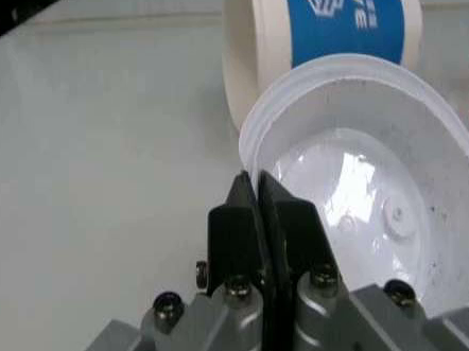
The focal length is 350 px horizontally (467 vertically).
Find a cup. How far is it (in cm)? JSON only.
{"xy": [289, 18], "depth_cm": 19.3}
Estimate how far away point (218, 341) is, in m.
0.074
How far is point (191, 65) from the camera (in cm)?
32.6
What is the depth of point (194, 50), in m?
0.346
